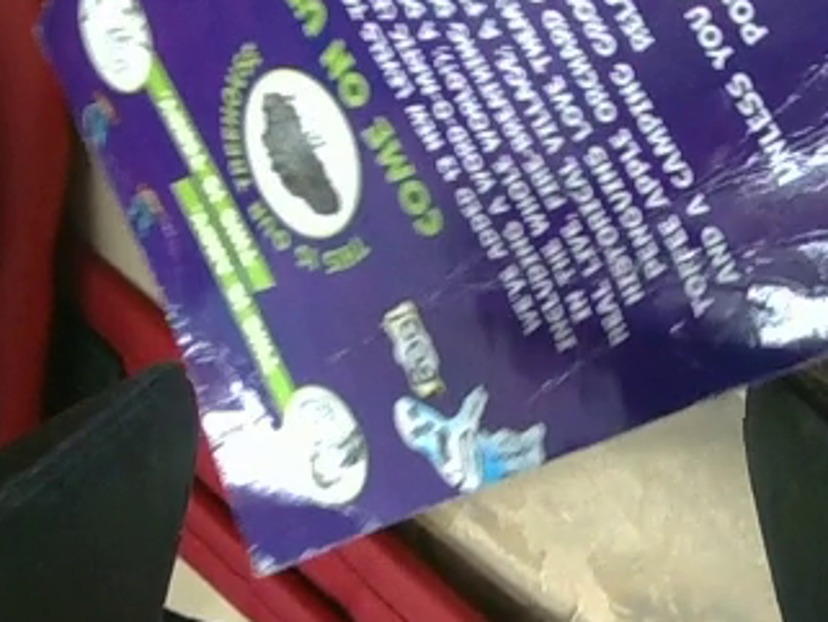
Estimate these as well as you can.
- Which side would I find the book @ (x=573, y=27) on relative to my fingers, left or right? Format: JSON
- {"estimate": "right"}
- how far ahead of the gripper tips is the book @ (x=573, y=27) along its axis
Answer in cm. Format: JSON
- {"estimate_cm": 2.5}
